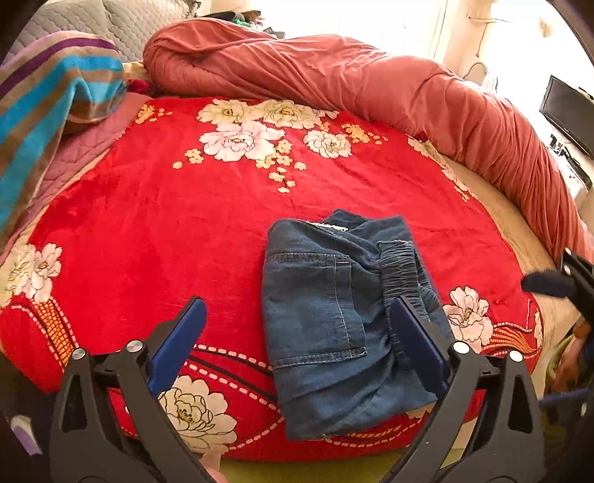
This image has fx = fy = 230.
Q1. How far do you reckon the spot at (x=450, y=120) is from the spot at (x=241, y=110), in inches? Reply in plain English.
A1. Going straight from the spot at (x=450, y=120) to the spot at (x=241, y=110) covers 25.1 inches.

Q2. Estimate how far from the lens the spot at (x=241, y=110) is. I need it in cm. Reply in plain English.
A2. The spot at (x=241, y=110) lies at roughly 49.4 centimetres from the camera.

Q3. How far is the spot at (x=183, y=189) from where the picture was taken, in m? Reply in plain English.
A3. The distance between the lens and the spot at (x=183, y=189) is 0.293 metres.

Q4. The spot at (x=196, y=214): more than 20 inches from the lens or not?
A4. nope

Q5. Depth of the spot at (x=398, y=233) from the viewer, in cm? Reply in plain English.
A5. The depth of the spot at (x=398, y=233) is 27.1 centimetres.

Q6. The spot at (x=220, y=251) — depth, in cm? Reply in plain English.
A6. The estimated depth of the spot at (x=220, y=251) from the camera is 23.8 centimetres.

